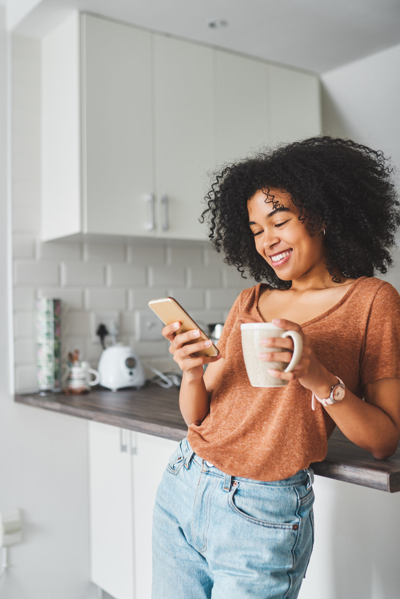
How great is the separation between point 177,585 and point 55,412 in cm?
113

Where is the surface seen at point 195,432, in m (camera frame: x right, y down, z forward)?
(-0.01, 0.24, 1.03)

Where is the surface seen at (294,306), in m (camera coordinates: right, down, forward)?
(0.18, 0.01, 1.07)

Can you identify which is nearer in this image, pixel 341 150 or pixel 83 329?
pixel 341 150

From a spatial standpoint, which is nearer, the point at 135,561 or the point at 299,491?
the point at 299,491

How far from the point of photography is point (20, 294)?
2.13m

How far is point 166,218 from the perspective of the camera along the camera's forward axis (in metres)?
2.13

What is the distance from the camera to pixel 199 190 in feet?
7.25

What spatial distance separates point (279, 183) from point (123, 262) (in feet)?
4.59

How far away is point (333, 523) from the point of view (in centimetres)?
129

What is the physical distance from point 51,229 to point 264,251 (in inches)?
49.7

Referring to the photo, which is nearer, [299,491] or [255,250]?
[299,491]

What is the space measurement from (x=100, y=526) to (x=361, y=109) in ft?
6.66

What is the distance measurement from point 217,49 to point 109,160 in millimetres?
696

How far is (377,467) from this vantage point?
95cm

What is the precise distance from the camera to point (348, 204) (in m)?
1.05

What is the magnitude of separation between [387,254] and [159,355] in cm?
152

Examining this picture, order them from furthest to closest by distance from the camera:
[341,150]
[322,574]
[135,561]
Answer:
[135,561] > [322,574] > [341,150]

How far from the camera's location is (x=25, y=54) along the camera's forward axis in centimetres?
218

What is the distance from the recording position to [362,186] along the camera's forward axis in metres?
1.06

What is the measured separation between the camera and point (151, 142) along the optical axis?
2105mm

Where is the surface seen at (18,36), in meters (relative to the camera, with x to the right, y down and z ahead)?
(-0.69, -1.00, 2.16)

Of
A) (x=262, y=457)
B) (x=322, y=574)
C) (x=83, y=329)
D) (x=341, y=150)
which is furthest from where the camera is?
(x=83, y=329)
